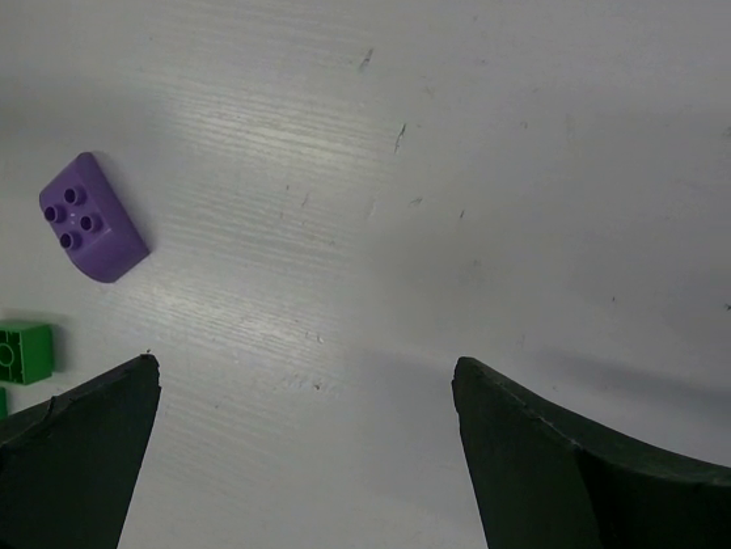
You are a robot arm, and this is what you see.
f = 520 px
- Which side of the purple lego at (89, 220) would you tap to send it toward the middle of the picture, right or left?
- Left
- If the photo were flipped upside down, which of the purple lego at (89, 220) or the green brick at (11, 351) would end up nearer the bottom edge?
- The purple lego
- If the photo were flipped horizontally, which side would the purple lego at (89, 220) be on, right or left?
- Right
